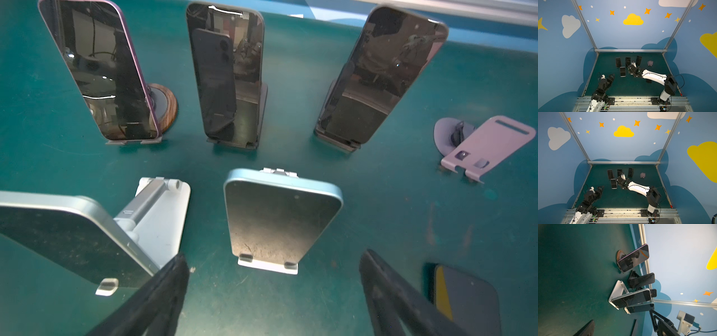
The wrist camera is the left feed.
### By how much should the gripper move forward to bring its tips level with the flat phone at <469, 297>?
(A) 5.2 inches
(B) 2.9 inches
(B) 2.9 inches

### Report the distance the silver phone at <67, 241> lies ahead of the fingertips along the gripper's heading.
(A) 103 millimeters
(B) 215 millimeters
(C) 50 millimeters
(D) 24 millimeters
(D) 24 millimeters

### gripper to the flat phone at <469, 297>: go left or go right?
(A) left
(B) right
(B) right

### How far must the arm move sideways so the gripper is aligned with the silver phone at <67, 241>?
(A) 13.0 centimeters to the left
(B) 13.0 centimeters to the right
(A) 13.0 centimeters to the left

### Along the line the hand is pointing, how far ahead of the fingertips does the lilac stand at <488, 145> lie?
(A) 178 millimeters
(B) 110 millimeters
(A) 178 millimeters

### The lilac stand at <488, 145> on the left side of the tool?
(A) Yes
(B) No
(B) No

